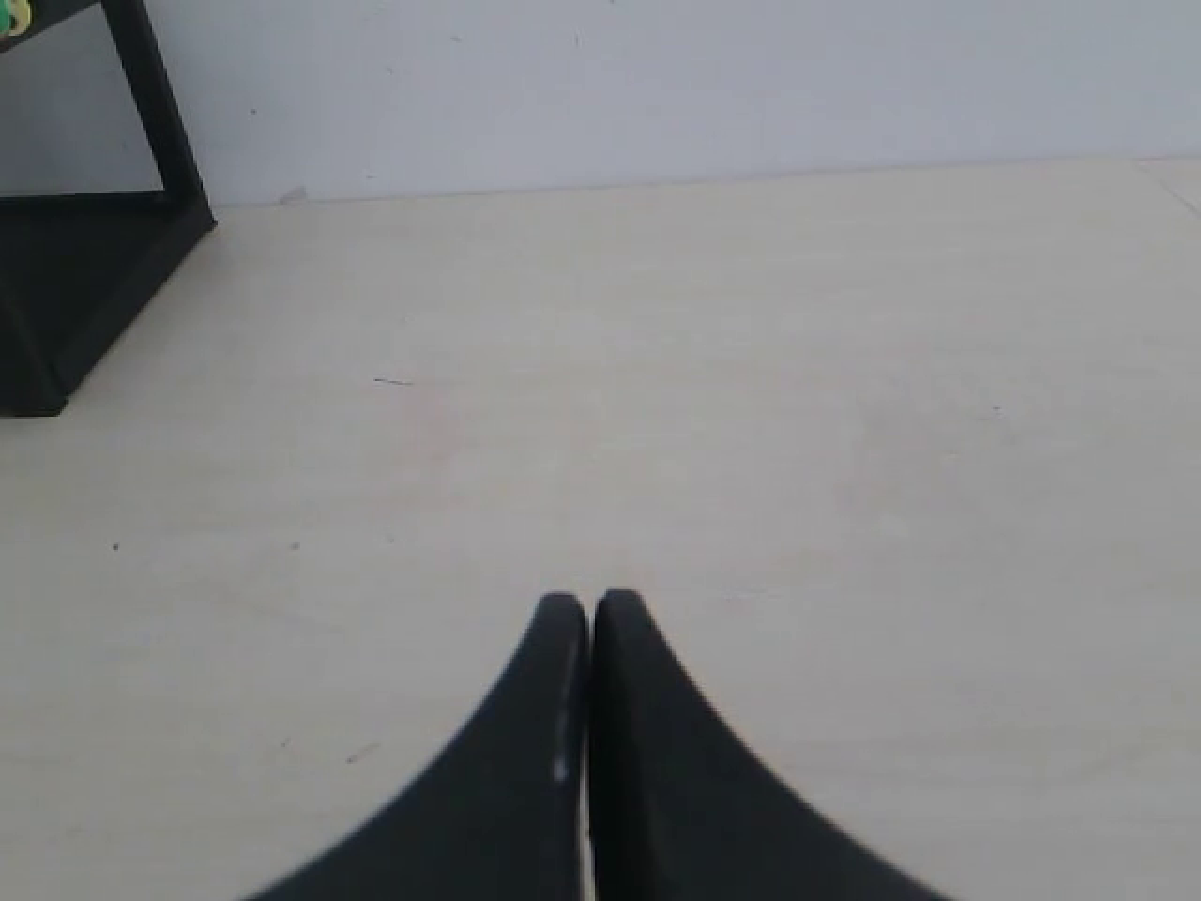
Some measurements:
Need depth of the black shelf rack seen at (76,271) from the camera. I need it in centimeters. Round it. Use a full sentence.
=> Seen from the camera, the black shelf rack seen at (76,271) lies at a depth of 56 cm.
